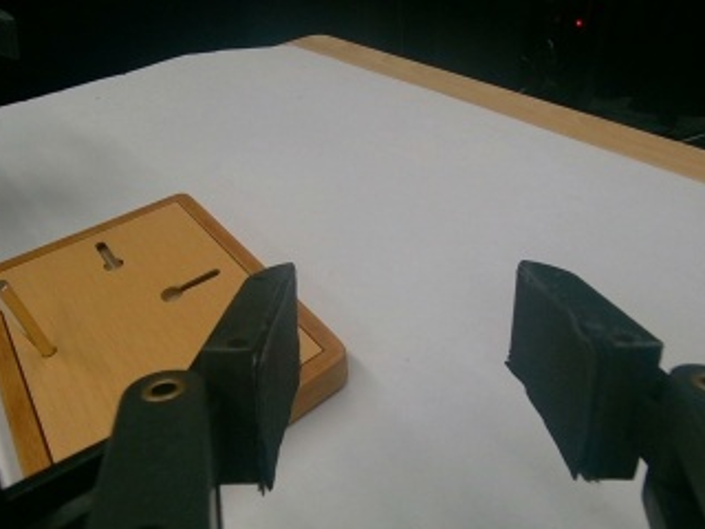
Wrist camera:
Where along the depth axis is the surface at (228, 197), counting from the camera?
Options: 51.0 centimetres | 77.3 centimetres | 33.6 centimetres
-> 33.6 centimetres
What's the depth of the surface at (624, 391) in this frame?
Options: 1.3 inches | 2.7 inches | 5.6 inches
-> 2.7 inches
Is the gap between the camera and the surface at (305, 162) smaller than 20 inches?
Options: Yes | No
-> Yes
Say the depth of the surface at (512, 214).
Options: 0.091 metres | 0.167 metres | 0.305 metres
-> 0.305 metres
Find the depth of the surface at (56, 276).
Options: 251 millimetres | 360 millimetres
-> 251 millimetres
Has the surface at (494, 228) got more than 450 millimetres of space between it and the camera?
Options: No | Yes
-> No
